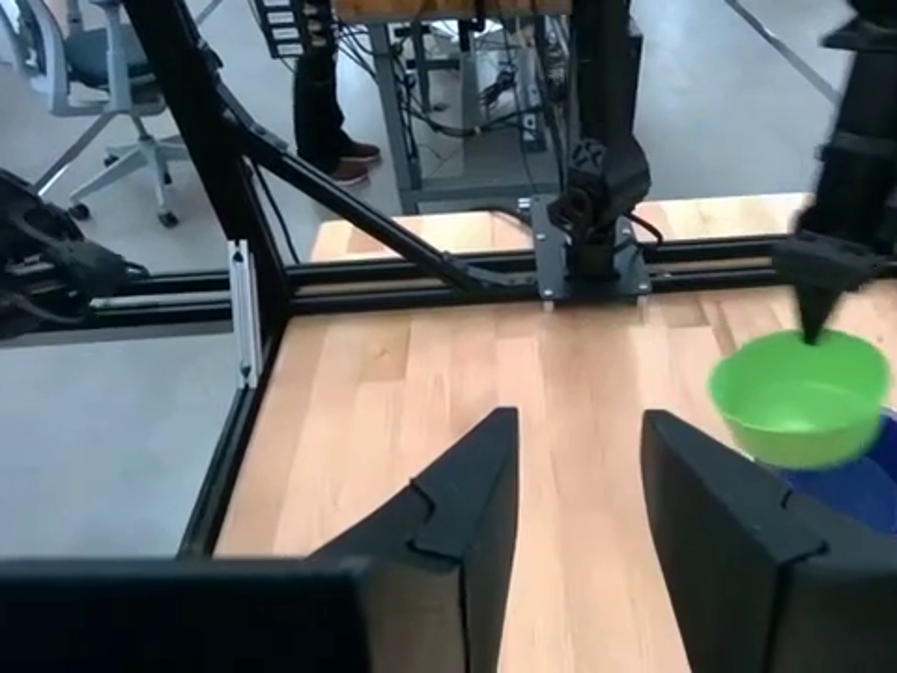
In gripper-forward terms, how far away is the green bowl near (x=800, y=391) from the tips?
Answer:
32.7 centimeters
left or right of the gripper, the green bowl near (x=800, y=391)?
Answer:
right
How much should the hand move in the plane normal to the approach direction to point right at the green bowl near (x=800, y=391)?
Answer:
right: 19.6 centimeters and down: 14.7 centimeters
